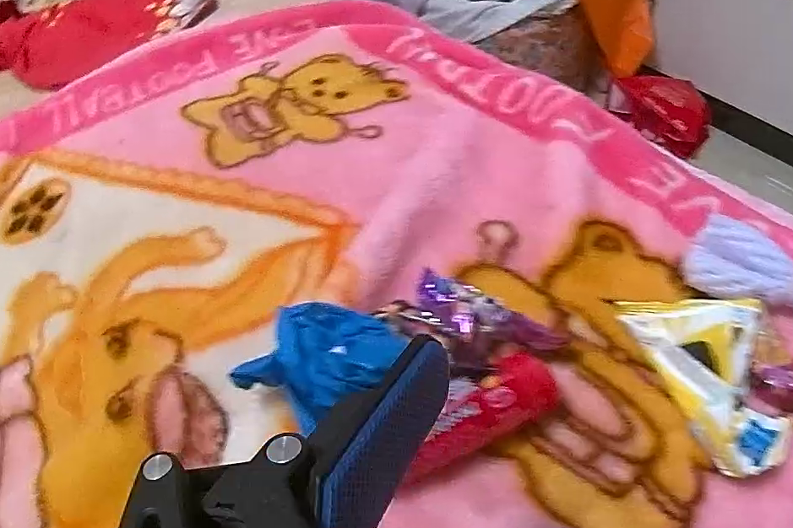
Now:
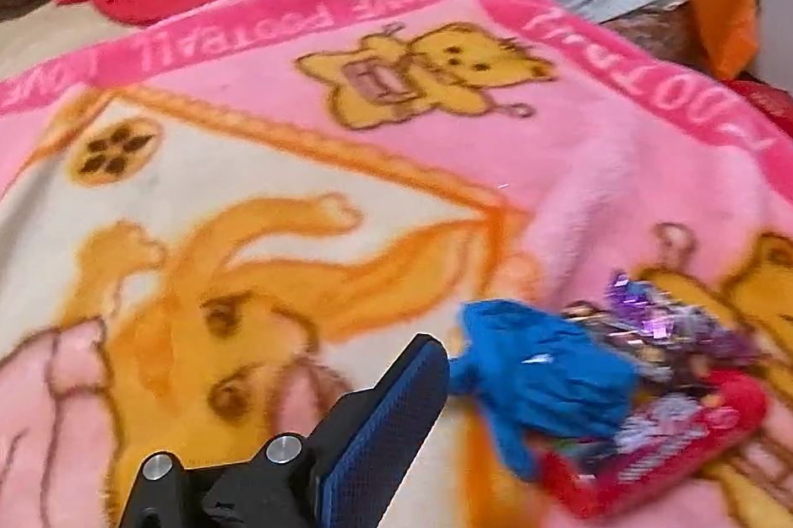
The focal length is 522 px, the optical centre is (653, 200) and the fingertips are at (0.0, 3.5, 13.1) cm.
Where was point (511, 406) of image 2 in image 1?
[310, 393]
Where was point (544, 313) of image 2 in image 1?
[354, 312]
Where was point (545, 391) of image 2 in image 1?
[329, 375]
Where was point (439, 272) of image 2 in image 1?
[283, 285]
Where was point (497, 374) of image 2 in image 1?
[296, 364]
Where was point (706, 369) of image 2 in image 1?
[513, 354]
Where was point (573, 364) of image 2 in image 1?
[356, 352]
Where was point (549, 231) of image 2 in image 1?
[371, 240]
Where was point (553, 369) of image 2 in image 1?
[340, 357]
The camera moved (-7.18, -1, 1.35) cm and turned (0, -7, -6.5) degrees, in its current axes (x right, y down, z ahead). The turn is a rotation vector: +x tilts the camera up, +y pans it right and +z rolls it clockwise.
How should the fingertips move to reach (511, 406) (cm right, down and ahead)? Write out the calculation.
In image 1: (310, 393)
Lens distortion: too large to triangulate
Depth by eye ≈ 15.9 cm
Right of the camera ≈ -4.7 cm
Down from the camera ≈ 6.8 cm
Offset = (right, down, depth) - fingertips = (-4.7, 6.8, 15.9) - (0.0, 3.5, 13.1) = (-4.7, 3.3, 2.8) cm
If I closed now, would that point be between the fingertips? no
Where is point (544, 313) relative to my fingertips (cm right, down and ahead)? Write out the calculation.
In image 1: (354, 312)
Lens distortion: too large to triangulate
Depth by eye ≈ 20.5 cm
Right of the camera ≈ -4.4 cm
Down from the camera ≈ 4.6 cm
Offset = (right, down, depth) - fingertips = (-4.4, 4.6, 20.5) - (0.0, 3.5, 13.1) = (-4.4, 1.1, 7.4) cm
If I closed now, would that point be between the fingertips? no
